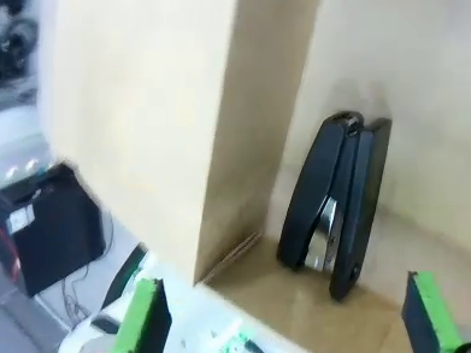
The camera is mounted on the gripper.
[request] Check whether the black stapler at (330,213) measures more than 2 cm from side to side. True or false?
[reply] True
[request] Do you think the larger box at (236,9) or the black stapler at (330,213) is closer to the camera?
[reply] larger box
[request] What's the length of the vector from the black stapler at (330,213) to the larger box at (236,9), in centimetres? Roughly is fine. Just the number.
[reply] 14
